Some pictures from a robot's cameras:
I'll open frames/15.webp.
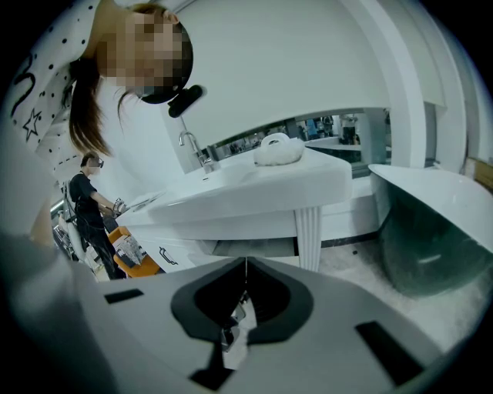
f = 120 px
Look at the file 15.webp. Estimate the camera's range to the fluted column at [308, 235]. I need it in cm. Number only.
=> 20.9
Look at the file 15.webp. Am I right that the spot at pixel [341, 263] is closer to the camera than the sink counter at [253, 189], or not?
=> no
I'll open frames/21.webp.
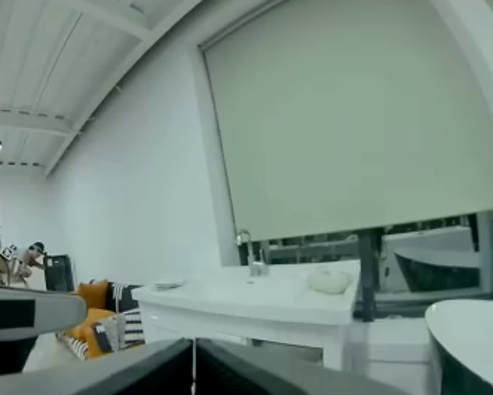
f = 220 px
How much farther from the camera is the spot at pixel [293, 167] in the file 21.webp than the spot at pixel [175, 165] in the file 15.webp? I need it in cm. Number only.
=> 53.6
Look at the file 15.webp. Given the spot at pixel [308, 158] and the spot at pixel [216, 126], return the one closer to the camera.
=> spot at pixel [308, 158]
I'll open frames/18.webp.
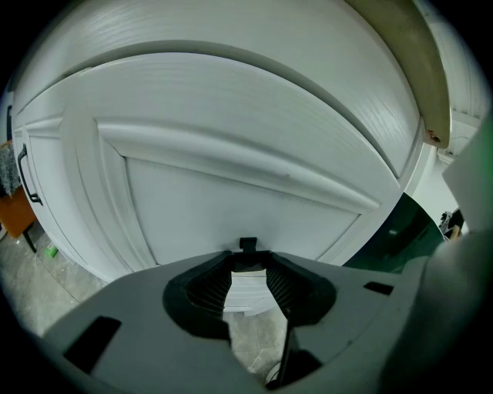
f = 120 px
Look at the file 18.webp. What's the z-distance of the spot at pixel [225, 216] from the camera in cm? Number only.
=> 9.0
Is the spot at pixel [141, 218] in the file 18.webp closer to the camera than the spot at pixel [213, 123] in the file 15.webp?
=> yes
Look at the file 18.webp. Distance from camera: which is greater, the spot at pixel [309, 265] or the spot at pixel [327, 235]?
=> spot at pixel [327, 235]
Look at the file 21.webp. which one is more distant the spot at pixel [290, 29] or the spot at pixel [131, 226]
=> spot at pixel [131, 226]
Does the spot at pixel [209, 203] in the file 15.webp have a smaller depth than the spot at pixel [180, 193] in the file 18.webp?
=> no
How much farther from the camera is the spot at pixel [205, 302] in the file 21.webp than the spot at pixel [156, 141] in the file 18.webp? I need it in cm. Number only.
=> 69.1
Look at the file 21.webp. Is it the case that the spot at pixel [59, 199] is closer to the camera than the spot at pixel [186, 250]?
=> no
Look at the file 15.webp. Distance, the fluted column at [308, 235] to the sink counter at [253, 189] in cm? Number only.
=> 15.5
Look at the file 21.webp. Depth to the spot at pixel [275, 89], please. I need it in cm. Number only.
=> 136.6
